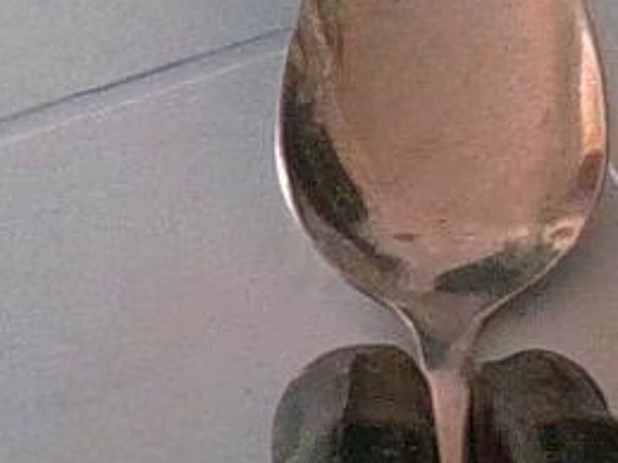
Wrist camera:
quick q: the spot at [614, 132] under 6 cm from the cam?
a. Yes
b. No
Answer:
b. No
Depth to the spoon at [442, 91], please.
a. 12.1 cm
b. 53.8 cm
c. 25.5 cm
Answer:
a. 12.1 cm
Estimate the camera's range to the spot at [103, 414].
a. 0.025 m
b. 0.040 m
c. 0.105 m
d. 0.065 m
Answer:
c. 0.105 m
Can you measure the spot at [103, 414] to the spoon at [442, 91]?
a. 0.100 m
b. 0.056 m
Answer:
b. 0.056 m
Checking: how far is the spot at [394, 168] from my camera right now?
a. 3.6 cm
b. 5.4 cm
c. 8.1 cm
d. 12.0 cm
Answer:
d. 12.0 cm
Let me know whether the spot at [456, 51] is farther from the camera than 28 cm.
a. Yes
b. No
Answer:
b. No
